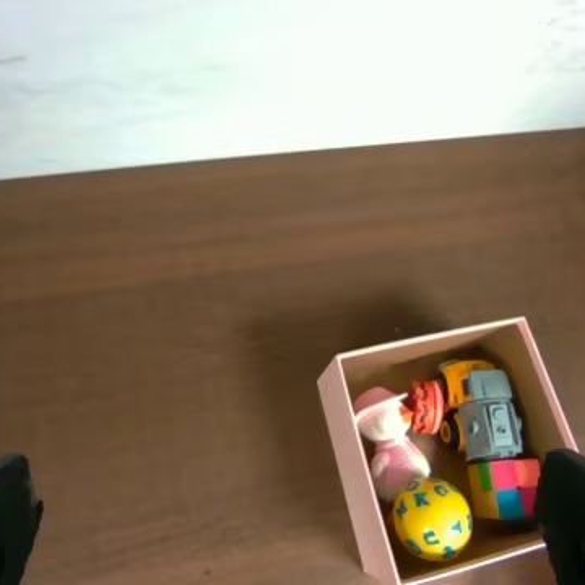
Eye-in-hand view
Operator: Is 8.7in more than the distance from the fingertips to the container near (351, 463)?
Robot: no
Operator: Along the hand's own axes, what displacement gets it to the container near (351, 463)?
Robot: 2.1in to the right, 10.5in down and 11.1in forward
